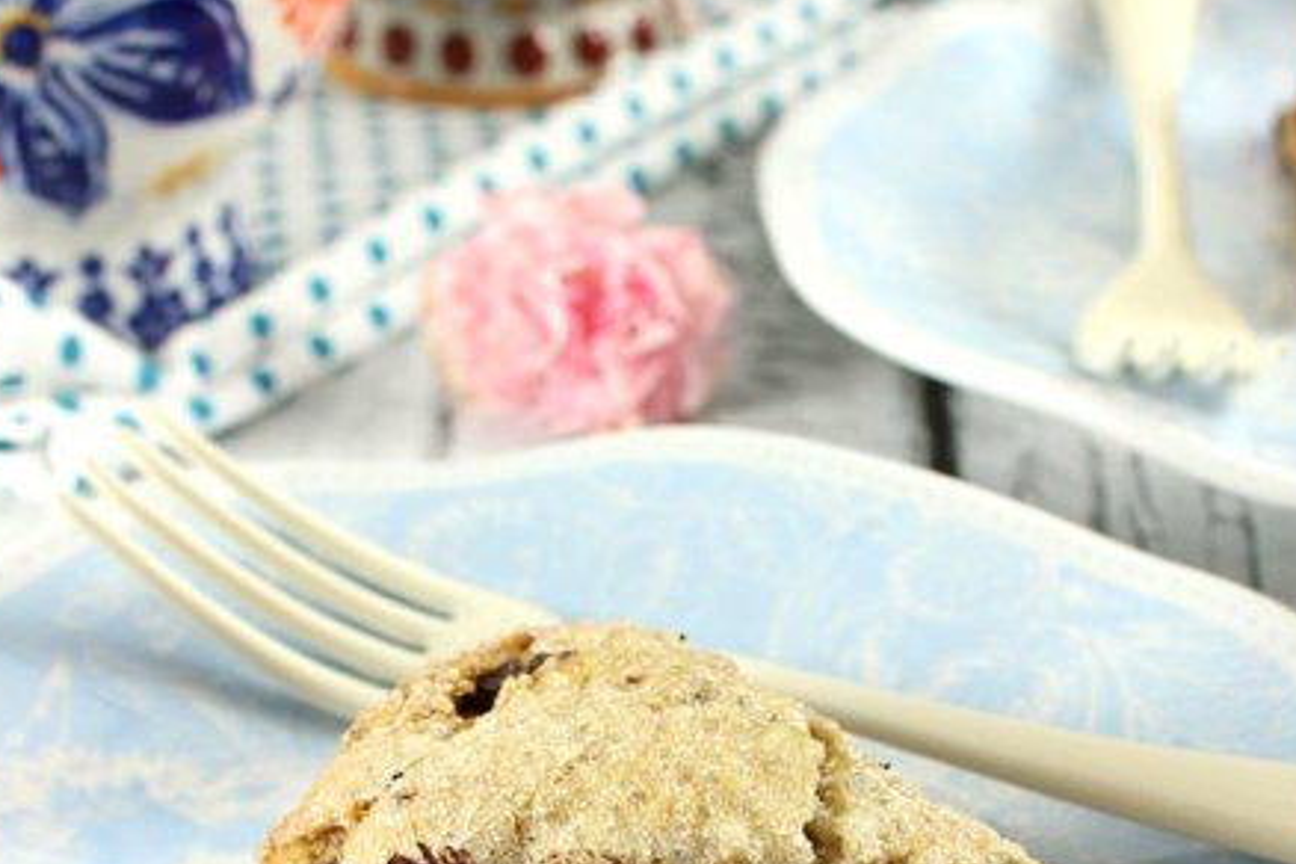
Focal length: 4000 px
the pink carnation flower at (578, 315) width (mm):
55
the blue patterned plate at (1045, 223) camera depth (mm):
767
the pink carnation flower at (578, 315) z-depth (mm):
725
depth at the fork handle at (1149, 51) (mm):
803
